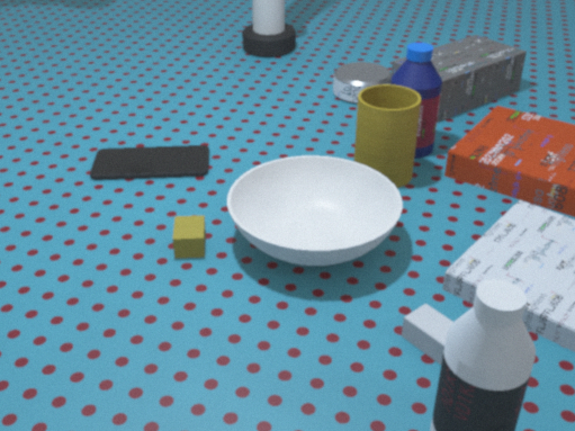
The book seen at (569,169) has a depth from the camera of 78 cm.
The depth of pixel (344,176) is 76 cm.
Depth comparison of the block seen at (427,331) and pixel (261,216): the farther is pixel (261,216).
